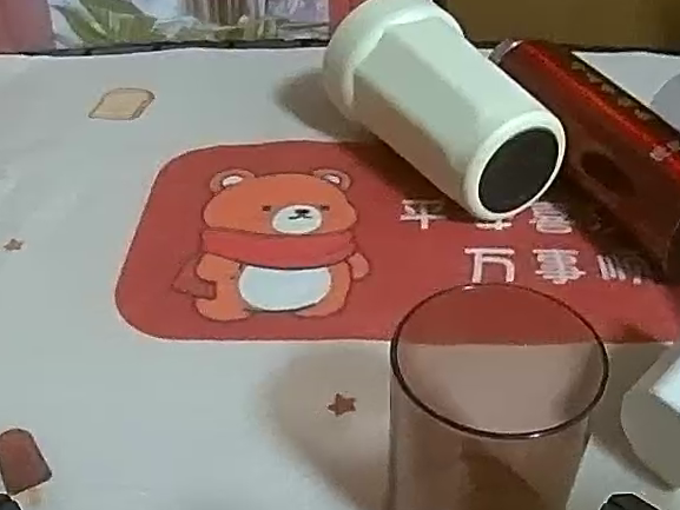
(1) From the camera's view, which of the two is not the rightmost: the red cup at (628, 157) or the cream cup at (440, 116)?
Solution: The cream cup
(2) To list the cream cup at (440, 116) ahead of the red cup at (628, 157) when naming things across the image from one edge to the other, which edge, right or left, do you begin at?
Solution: Left
